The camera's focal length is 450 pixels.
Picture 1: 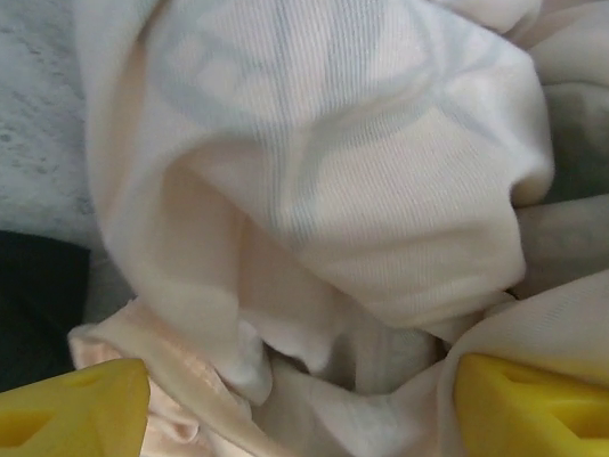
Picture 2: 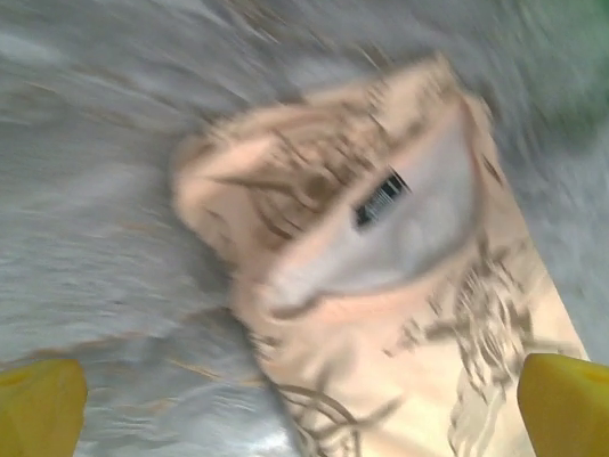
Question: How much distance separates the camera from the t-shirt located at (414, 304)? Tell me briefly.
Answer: Looks like 236 millimeters.

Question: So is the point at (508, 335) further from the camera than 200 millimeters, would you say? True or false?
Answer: True

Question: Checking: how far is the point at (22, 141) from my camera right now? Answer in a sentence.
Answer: The depth is 189 millimeters.

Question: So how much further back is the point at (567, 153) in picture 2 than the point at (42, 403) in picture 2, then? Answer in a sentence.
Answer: The point at (567, 153) in picture 2 is farther by 283 millimeters.

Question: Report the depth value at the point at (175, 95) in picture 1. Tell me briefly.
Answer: 67 millimeters.

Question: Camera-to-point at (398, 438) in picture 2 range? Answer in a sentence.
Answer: It's 235 millimeters away.

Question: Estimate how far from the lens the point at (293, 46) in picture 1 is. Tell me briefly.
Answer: Looks like 61 millimeters.

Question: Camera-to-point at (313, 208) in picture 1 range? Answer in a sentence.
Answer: It's roughly 71 millimeters from the lens.

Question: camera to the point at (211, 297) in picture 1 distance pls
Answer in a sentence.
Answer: It's about 90 millimeters away.

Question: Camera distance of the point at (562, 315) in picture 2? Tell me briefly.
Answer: Approximately 313 millimeters.

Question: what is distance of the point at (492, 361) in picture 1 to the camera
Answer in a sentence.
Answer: I'd estimate 86 millimeters.

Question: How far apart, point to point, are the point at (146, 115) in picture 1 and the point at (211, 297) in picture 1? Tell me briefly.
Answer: roughly 38 millimeters

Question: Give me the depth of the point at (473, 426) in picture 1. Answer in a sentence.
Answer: I'd say 87 millimeters.

